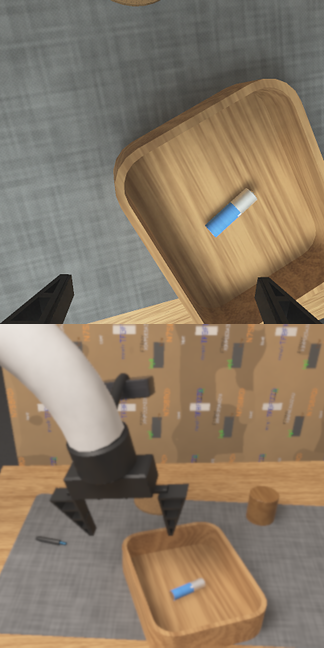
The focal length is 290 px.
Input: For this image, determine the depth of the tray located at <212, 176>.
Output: 25.5 centimetres
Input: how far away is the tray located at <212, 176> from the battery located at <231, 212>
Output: 3.5 centimetres
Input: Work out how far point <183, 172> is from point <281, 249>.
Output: 12.9 centimetres
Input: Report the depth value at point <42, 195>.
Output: 23.3 centimetres
